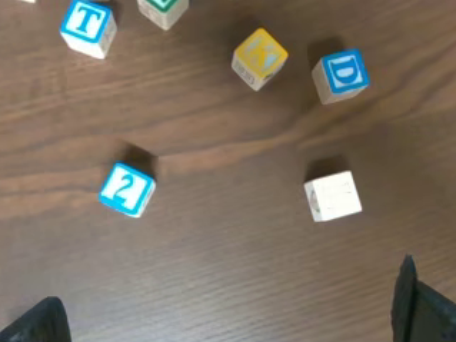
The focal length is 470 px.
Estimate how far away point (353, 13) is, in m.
0.388
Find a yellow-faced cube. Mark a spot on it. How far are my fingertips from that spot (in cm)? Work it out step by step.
Where the fingertips would meet: at (221, 331), depth ≈ 9.5 cm
Yellow-faced cube: at (260, 56), depth ≈ 34.6 cm
Ahead = object depth - fingertip depth = 34.6 - 9.5 = 25.1 cm
Right of the fingertips ≈ 2.8 cm
Down from the fingertips ≈ -11.3 cm
Total distance = √(ahead² + right² + down²) = √(25.1² + 2.8² + (-11.3)²) = 27.7 cm
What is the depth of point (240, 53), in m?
0.346
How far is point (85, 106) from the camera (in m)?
0.362
